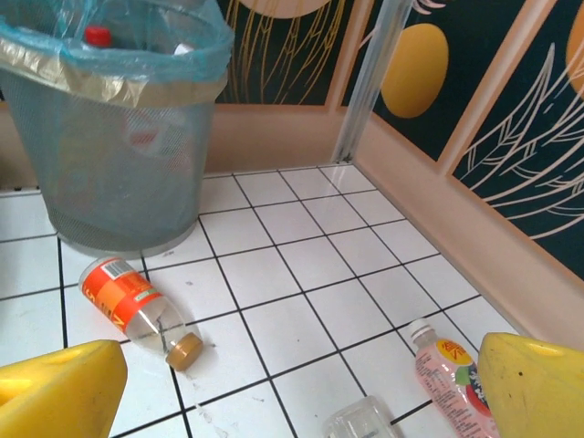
farther from camera (the bin at (119, 174) vs the surface at (571, 187)) = surface at (571, 187)
farther one between the tiles at (310, 265) and the surface at (174, 288) = tiles at (310, 265)
the surface at (59, 48)-to-surface at (99, 256) depth gap (cm) = 19.1
more distant: the surface at (86, 249) or the surface at (522, 276) = surface at (522, 276)
